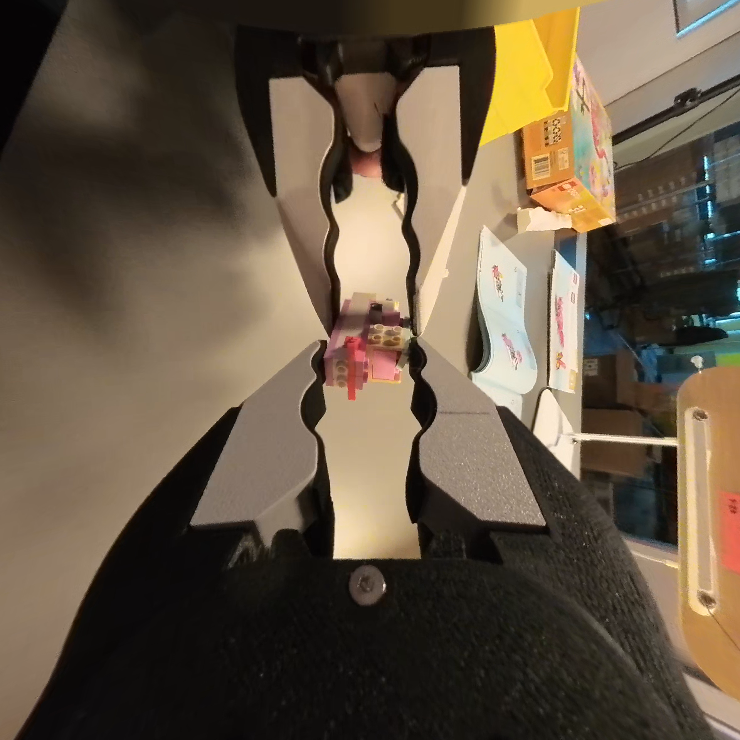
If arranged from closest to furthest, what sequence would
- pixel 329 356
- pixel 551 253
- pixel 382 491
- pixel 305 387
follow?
1. pixel 305 387
2. pixel 329 356
3. pixel 382 491
4. pixel 551 253

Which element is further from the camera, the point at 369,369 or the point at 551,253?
the point at 551,253

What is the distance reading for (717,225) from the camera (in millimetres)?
3110

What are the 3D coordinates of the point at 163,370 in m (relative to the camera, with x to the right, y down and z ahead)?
(-0.107, 0.000, 0.161)

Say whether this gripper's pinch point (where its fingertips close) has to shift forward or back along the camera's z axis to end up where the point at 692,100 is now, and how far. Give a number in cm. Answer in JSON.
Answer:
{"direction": "forward", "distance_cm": 53.6}

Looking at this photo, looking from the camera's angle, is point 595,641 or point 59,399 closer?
point 595,641

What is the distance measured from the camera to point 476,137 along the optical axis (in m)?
0.121

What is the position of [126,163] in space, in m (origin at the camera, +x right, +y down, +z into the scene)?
(-0.121, -0.103, 0.154)

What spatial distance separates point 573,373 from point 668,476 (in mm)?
4037

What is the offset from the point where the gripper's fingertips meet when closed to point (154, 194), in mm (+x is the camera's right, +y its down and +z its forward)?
(-112, -78, 9)

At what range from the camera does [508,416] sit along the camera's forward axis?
90 mm

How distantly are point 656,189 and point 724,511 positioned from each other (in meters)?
3.788

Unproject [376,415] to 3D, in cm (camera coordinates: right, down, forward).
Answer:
(0.6, 3.7, 25.7)

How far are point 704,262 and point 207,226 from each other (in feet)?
16.657

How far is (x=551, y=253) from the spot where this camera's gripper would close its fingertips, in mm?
527

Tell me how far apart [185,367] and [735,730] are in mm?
4586

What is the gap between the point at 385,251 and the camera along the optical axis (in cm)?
27.2

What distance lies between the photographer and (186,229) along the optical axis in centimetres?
17.1

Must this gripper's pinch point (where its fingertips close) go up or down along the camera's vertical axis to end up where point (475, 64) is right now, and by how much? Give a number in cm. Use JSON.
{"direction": "up", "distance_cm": 10.0}

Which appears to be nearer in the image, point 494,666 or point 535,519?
point 494,666

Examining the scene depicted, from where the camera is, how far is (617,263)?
11.823 ft

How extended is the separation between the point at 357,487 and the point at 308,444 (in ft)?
0.572

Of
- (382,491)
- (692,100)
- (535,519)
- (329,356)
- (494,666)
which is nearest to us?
(494,666)

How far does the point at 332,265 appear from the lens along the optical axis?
0.140 meters

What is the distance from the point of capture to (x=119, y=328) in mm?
150

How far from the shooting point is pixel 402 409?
0.276m

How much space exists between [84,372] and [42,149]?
9.8 cm
